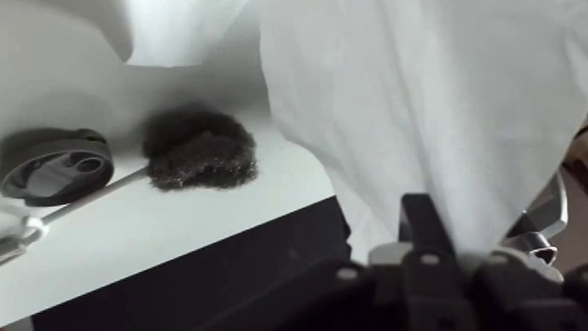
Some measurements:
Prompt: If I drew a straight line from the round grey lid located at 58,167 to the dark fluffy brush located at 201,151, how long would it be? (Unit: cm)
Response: My estimate is 11 cm.

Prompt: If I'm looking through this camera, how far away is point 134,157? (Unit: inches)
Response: Roughly 21 in.

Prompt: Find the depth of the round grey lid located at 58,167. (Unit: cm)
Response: The camera is 49 cm from the round grey lid located at 58,167.

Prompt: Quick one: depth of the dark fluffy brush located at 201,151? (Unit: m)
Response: Maybe 0.50 m.

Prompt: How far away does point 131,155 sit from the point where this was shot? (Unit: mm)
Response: I'd say 539 mm.

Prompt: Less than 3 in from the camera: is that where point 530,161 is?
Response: No

